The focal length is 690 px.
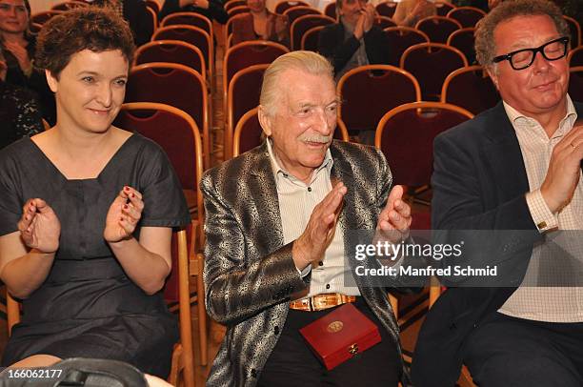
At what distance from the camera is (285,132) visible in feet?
6.67

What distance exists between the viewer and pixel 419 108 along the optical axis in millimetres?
3107

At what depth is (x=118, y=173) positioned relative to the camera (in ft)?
6.88

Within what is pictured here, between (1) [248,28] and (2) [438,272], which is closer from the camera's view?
(2) [438,272]

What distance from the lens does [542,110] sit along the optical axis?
213 cm

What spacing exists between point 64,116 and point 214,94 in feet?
19.0

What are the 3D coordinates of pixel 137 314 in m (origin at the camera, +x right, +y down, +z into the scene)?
(-0.46, 0.36, 2.06)

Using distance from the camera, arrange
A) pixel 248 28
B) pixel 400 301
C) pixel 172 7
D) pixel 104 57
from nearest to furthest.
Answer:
pixel 104 57, pixel 400 301, pixel 248 28, pixel 172 7

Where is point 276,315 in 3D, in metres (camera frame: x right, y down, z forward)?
(-0.04, 0.35, 1.98)

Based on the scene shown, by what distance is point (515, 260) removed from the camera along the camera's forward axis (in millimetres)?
1924

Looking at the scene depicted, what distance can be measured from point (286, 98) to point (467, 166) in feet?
1.95

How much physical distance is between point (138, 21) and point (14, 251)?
16.1ft

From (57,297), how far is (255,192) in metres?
0.67

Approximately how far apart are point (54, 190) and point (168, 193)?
13.1 inches

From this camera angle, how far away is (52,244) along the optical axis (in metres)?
1.78

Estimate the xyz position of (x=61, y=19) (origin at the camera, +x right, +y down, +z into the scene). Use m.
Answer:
(-0.69, -0.52, 2.06)

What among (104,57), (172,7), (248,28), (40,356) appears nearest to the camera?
(40,356)

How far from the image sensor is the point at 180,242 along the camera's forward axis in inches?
88.4

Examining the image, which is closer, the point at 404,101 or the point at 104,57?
the point at 104,57

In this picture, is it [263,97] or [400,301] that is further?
[400,301]

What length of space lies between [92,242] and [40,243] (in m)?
0.29

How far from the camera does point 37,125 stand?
2.58 metres

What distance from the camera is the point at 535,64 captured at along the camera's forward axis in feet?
6.95
